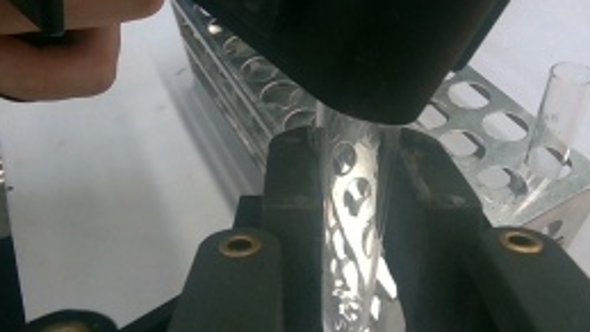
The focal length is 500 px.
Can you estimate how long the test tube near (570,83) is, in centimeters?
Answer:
approximately 5 centimeters
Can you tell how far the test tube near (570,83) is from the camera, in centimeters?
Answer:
approximately 17 centimeters
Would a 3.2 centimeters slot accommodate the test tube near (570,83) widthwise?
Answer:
yes
